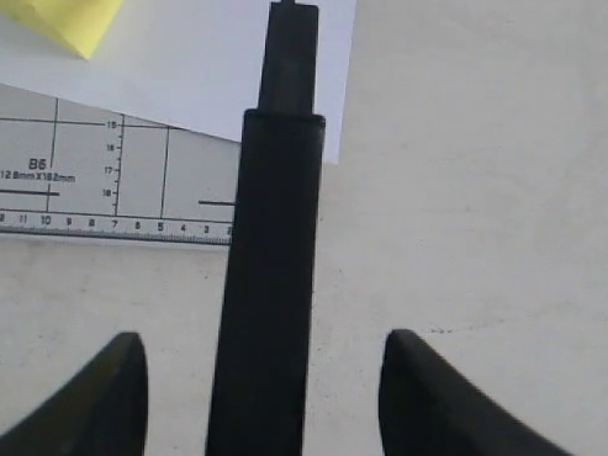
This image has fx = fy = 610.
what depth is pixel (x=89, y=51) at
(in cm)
~26.4cm
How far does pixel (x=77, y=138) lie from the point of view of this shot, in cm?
~26.4cm
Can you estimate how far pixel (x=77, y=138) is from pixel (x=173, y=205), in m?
~0.053m
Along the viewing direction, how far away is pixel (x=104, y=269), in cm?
~29.7cm
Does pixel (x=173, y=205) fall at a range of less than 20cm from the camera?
no
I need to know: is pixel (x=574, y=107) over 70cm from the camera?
no
